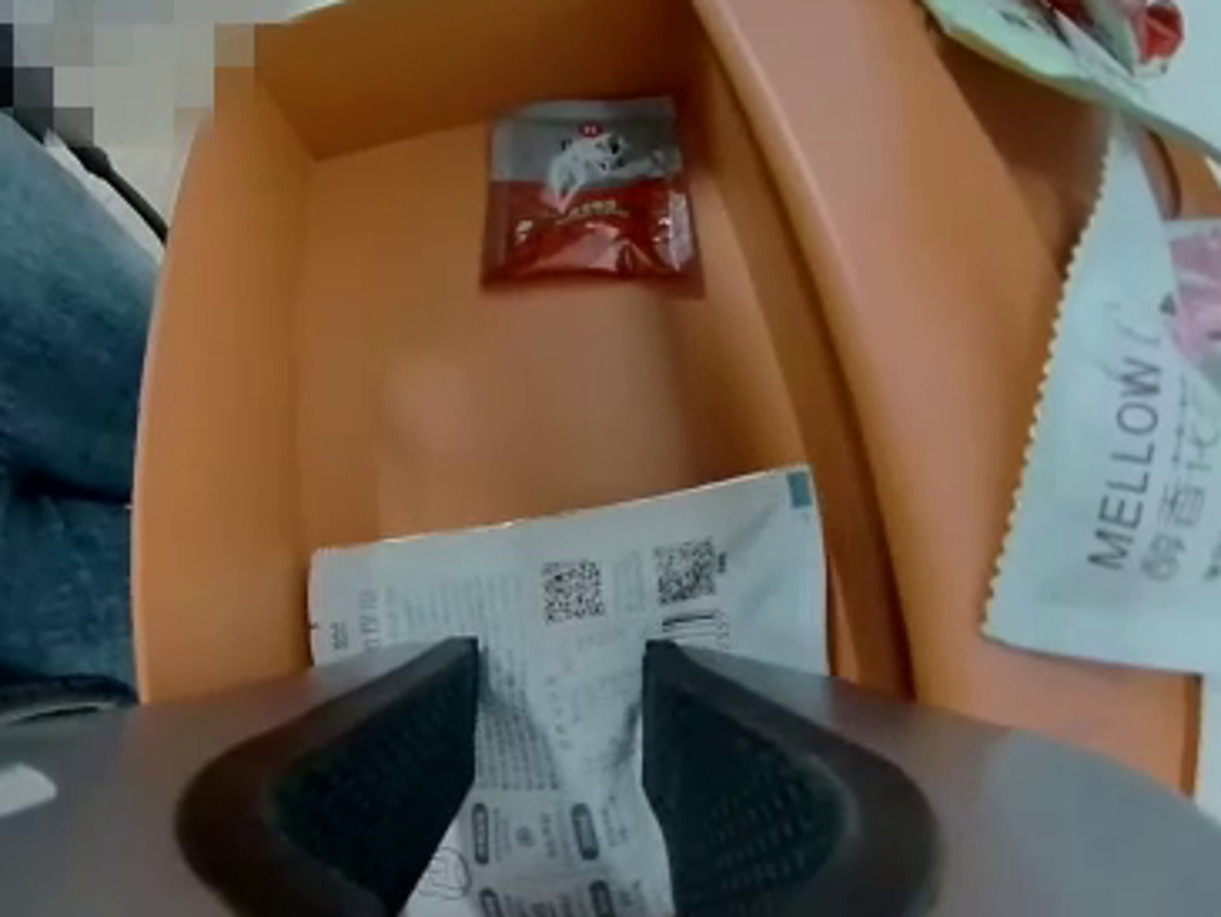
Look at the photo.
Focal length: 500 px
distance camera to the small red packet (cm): 14
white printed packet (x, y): [563, 590]
